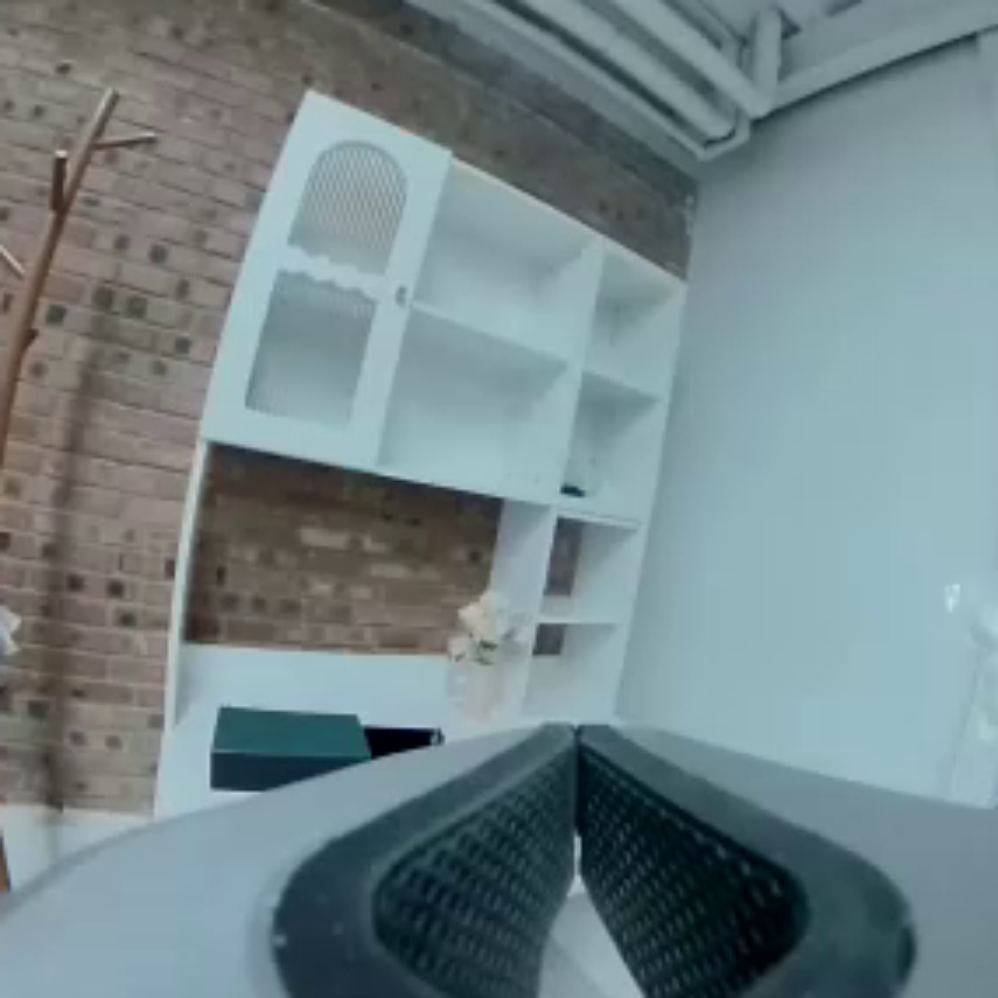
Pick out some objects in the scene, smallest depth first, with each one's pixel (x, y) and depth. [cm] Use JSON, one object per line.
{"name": "dark green box", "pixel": [253, 751], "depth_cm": 64.6}
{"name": "white shelf cabinet", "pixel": [400, 309], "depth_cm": 91.5}
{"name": "white flower vase", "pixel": [474, 688], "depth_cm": 111.2}
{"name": "white desk", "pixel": [379, 691], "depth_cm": 111.8}

